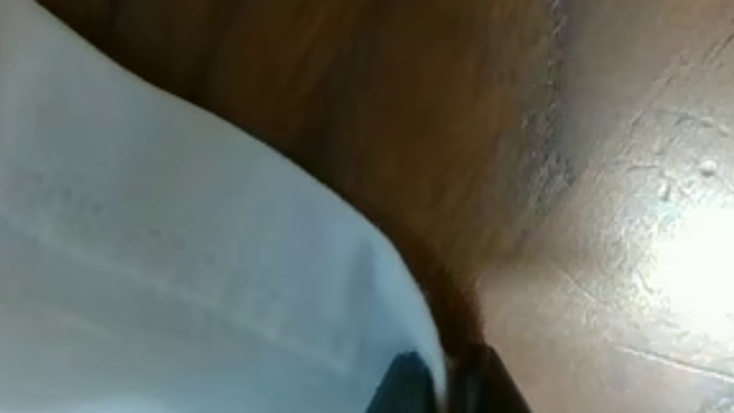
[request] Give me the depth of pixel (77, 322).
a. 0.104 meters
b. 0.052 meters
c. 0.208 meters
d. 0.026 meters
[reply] a.
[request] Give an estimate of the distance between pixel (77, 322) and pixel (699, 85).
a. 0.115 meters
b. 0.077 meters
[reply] b.
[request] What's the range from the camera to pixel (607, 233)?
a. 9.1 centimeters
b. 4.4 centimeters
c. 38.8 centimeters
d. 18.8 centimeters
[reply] a.
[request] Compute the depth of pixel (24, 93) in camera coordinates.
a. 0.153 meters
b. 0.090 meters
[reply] b.
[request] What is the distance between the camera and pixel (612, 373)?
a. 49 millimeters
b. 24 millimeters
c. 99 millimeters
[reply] c.
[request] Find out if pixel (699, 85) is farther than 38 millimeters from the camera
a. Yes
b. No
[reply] a.
